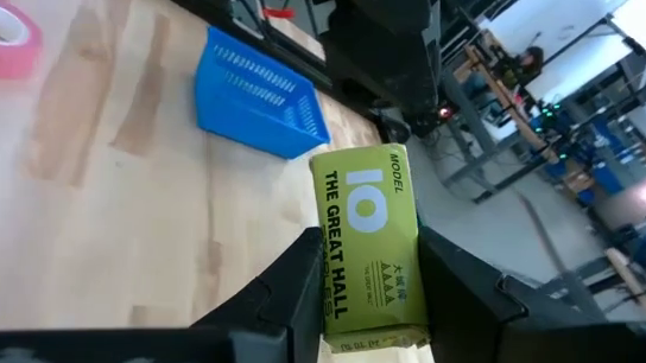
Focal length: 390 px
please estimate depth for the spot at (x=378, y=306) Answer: 9.2 centimetres
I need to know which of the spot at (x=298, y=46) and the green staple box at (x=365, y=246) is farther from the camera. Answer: the spot at (x=298, y=46)
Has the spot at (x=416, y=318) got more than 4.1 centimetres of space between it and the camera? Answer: yes
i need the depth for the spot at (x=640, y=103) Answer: 395.6 centimetres
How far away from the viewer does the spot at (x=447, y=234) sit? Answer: 283.8 centimetres
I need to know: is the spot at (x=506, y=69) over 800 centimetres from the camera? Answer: no
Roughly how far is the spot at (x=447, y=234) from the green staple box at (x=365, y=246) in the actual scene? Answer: 291.3 centimetres
